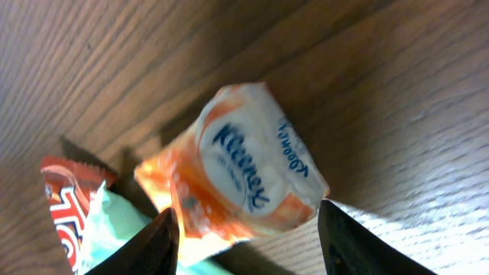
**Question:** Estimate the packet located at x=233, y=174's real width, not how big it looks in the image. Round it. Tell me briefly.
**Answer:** Just about 5 cm.

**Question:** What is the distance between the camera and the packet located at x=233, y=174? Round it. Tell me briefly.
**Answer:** 8 cm.

